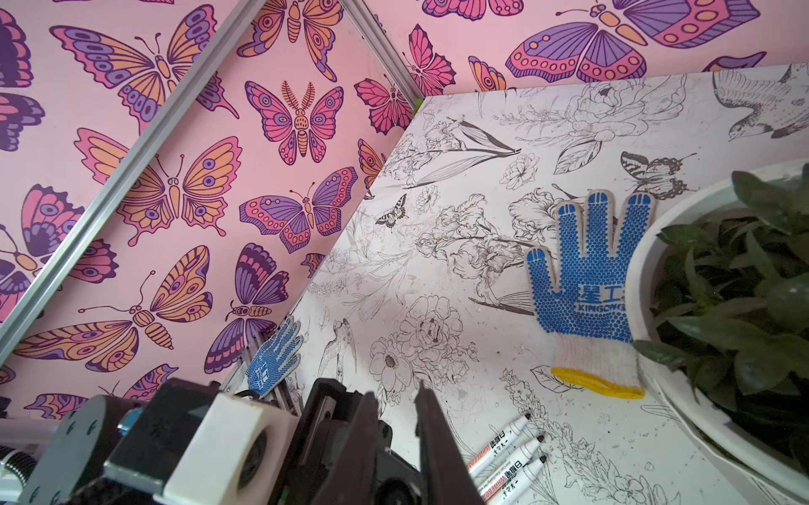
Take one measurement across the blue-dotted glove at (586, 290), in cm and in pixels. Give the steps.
True span ≈ 21.9 cm
Edge pixels: (581, 385), (592, 192)
Span in pixels = √((592 - 581)² + (385 - 192)²) = 193 px
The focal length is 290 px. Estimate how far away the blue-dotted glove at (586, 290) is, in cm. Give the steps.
Distance = focal length · true span / span in pixels = 290 · 21.9 / 193 = 32.9 cm
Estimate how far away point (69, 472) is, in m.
0.139
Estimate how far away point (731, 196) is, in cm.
17.7
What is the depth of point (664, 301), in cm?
17.5
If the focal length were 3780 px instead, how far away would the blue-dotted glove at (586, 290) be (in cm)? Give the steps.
Distance = focal length · true span / span in pixels = 3780 · 21.9 / 193 = 428.9 cm
